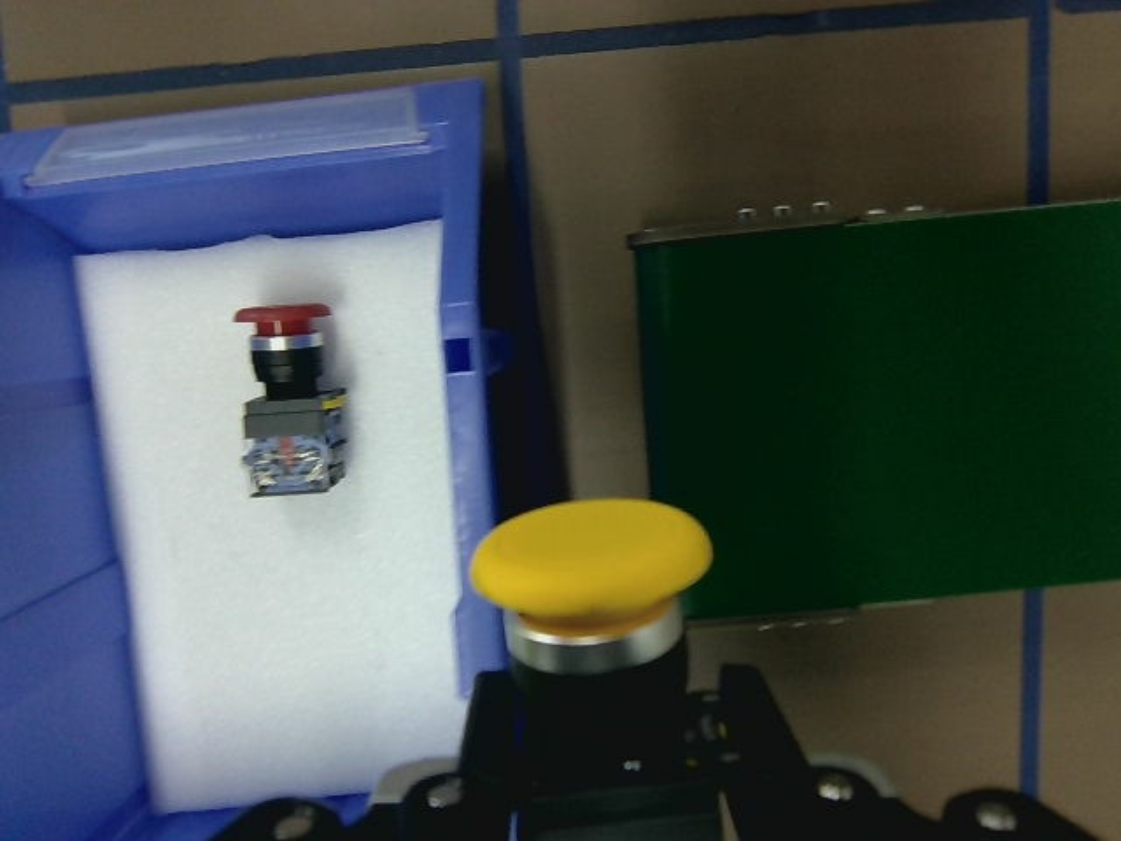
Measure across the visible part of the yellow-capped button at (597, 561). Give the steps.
Actual span ≈ 4.1 cm
Edge pixels: (473, 561), (710, 561)
Span in the image = 710 - 473 = 237 px
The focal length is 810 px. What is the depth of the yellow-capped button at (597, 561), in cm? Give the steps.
Distance = focal length · actual span / span in the image = 810 · 4.1 / 237 = 14.0 cm
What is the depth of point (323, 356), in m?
0.358
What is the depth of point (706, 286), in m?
0.315
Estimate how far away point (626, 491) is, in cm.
39.5
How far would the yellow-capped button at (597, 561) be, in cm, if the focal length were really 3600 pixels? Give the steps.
Distance = focal length · actual span / span in the image = 3600 · 4.1 / 237 = 62.3 cm
